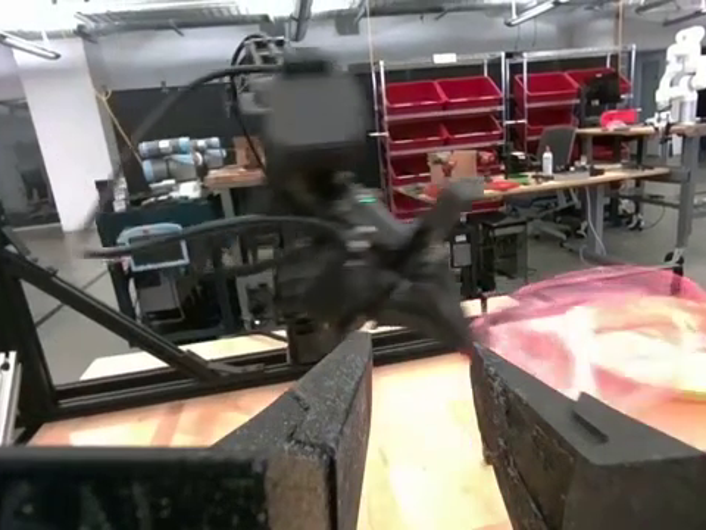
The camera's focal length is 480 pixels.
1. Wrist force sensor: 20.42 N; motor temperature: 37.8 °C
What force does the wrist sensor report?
20.42 N
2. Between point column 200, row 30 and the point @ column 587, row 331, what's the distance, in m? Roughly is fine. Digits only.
5.3
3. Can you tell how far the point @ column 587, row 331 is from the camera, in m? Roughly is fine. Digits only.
0.4
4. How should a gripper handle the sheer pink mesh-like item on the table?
Pinch a fold of it gently and lift slowly so it doesn't snag or tear.
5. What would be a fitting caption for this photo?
Robot workstation in a busy lab
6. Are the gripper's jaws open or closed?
Open
